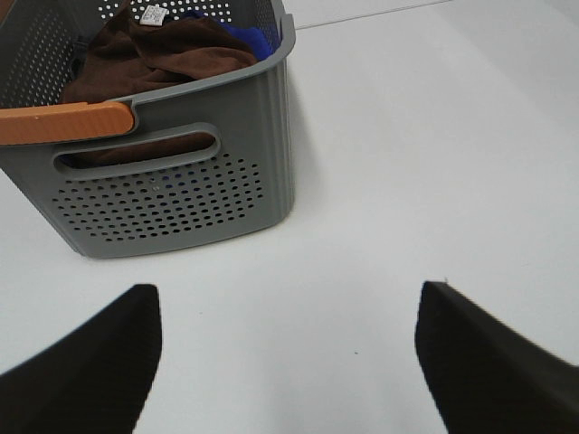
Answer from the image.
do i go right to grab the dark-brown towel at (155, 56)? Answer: no
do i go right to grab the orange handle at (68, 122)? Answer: no
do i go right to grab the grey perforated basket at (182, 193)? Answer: no
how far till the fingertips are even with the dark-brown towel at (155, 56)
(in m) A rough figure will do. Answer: ~0.42 m
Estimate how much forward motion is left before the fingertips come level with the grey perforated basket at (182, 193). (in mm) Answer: ~249 mm
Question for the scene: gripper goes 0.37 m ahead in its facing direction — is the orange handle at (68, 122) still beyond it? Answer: no
